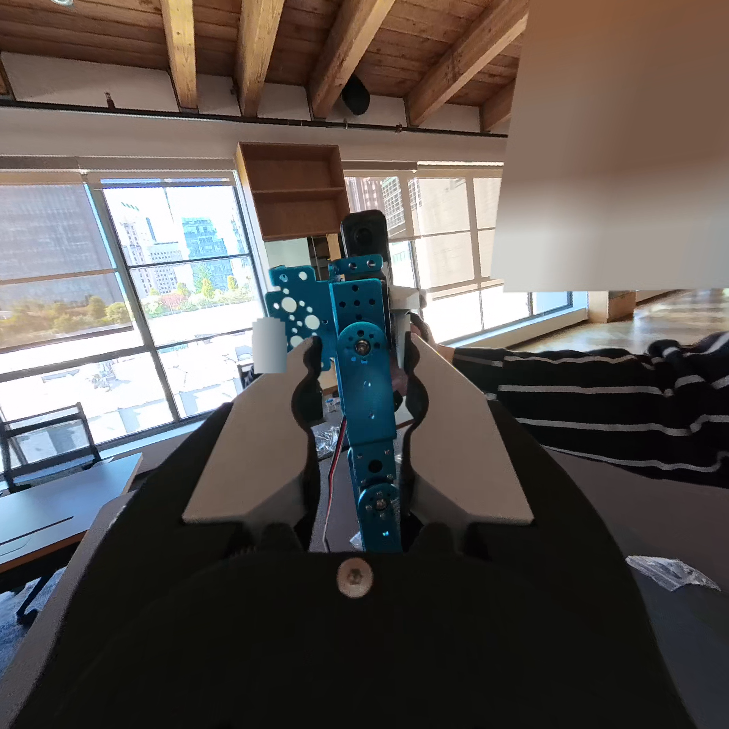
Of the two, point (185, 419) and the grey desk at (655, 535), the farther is point (185, 419).
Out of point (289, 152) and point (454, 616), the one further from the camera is point (289, 152).
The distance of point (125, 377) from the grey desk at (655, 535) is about 13 feet.
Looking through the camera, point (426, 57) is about 10 feet away.
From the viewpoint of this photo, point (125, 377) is 10 feet away.
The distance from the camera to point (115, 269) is 9 feet.
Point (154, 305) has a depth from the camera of 10 feet.
